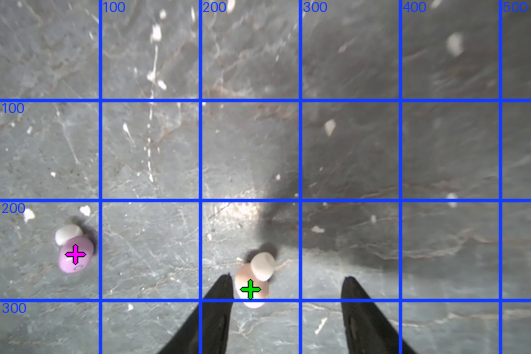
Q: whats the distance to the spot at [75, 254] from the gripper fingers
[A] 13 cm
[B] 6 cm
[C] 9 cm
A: [A] 13 cm
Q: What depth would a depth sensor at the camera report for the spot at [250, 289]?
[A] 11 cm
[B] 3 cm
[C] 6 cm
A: [A] 11 cm
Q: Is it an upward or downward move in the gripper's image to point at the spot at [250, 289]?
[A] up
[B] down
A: [B] down
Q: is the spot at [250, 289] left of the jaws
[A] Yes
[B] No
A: [A] Yes
